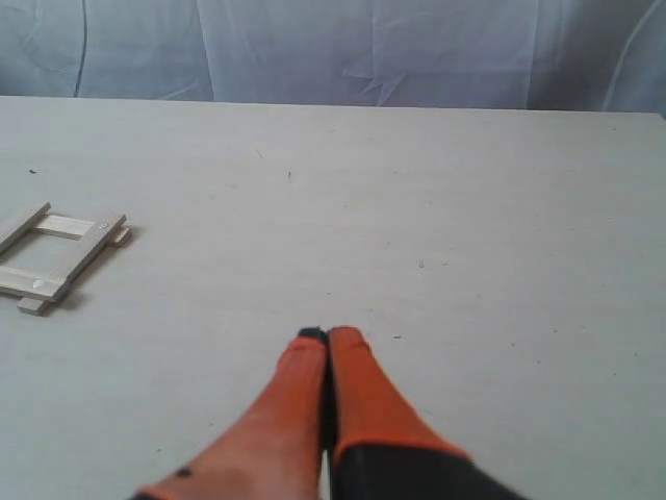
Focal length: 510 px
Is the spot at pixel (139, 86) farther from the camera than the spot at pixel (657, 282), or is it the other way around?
the spot at pixel (139, 86)

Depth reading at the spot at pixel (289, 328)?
356 mm

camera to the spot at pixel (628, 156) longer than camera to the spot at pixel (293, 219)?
yes

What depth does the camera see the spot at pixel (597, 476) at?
271 mm

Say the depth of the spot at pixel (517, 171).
530 mm

